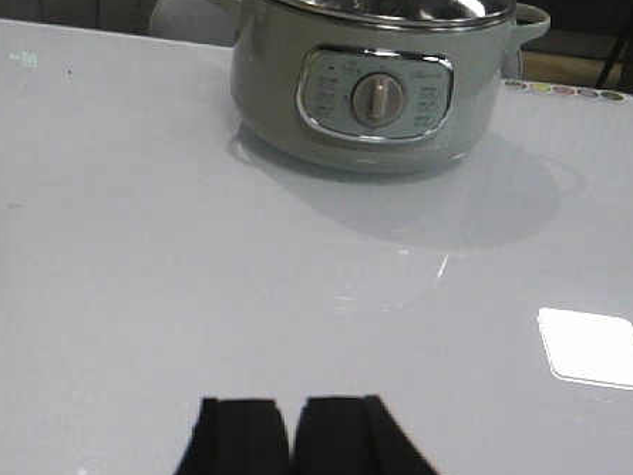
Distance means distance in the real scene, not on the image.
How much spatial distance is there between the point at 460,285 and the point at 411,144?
133 mm

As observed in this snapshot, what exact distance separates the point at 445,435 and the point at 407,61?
0.935 feet

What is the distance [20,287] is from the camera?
0.449 meters

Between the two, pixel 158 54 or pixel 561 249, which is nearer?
pixel 561 249

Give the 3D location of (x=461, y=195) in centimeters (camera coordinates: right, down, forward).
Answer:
(12.6, -3.6, 61.7)

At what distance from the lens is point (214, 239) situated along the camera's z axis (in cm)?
51.8

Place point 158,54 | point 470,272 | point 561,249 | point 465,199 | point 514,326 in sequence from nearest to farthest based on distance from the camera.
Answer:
point 514,326
point 470,272
point 561,249
point 465,199
point 158,54

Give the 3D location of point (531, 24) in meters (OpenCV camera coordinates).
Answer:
(0.184, -0.183, 0.623)

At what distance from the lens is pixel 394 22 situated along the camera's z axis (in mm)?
528

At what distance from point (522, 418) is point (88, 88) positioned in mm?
531

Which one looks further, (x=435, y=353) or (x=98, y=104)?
(x=98, y=104)

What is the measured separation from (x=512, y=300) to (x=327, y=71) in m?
0.219

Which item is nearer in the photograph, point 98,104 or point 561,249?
point 561,249

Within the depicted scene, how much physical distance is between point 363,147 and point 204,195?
0.444 ft

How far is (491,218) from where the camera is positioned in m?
0.591

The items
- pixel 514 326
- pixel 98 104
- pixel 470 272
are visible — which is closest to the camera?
pixel 514 326

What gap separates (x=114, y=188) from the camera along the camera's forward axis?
1.843 ft

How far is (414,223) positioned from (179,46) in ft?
1.376

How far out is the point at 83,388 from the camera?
385 mm

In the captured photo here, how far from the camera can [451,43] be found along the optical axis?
54.6 centimetres

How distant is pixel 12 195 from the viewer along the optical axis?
535 mm

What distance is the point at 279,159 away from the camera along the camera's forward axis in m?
0.633

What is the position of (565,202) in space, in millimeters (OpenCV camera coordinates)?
(217, -30, 628)
